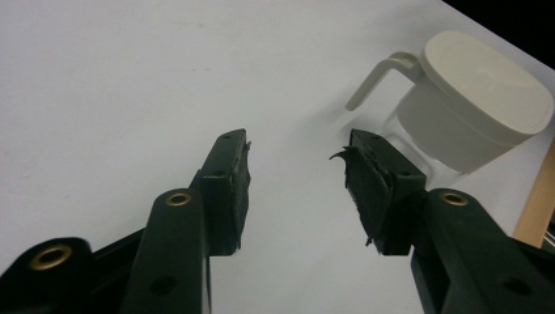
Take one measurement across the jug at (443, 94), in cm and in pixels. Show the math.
True size ≈ 9.9 cm
Edges: (400, 52), (502, 152)
Apparent size = √((502 - 400)² + (152 - 52)²) = 143 px
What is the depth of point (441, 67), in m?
0.177
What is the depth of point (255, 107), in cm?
27.4
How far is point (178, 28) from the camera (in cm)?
30.8
